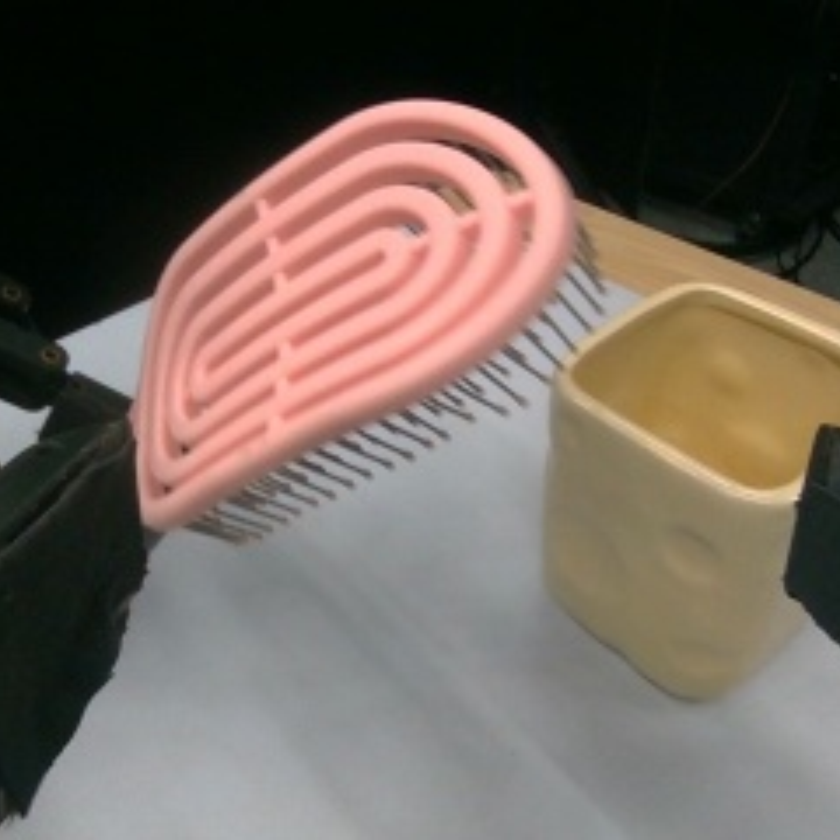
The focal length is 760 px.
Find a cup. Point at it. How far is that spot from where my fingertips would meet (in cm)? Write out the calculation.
Where the fingertips would meet: pixel (447, 463), depth ≈ 11.2 cm
Cup: pixel (698, 509), depth ≈ 20.1 cm
Ahead = object depth - fingertip depth = 20.1 - 11.2 = 8.9 cm
Right of the fingertips ≈ 7.3 cm
Down from the fingertips ≈ 1.7 cm
Total distance = √(ahead² + right² + down²) = √(8.9² + 7.3² + 1.7²) = 11.6 cm
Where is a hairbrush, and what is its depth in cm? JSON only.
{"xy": [348, 299], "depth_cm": 14.6}
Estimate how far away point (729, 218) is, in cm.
154.6
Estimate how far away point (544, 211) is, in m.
0.135
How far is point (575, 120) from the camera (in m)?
1.462
